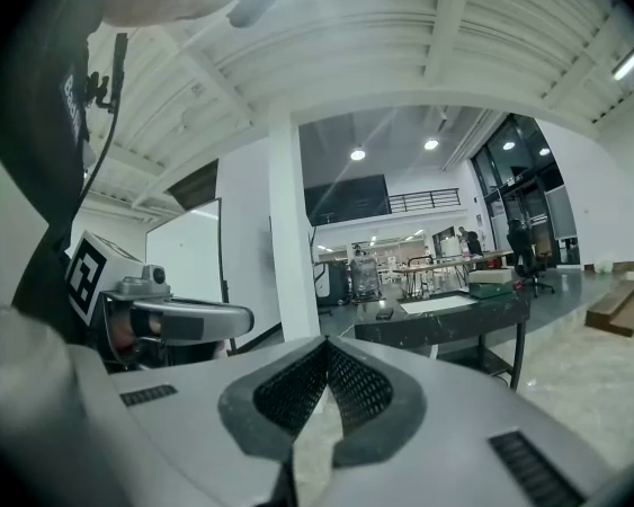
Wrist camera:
Question: I need the actual distance from the spot at [367, 227] to the spot at [269, 304], not the on-screen one.
Answer: That's roughly 5.5 meters.

Question: How far off is the spot at [335, 190] from the spot at [182, 281]?
Answer: The distance is about 7.0 meters.

Question: I'd like to know the distance between the spot at [285, 212] and the spot at [409, 218].
Answer: Around 6.5 meters.

Question: I want to know how far the spot at [285, 212] is from the camera.
Answer: The spot at [285, 212] sits about 1.3 meters away.

Question: Can you tell how far the spot at [396, 212] is from the camera?
Answer: About 6.4 meters.

Question: Does the spot at [182, 281] or the spot at [367, 227] sit farther from the camera?
Answer: The spot at [367, 227] is more distant.

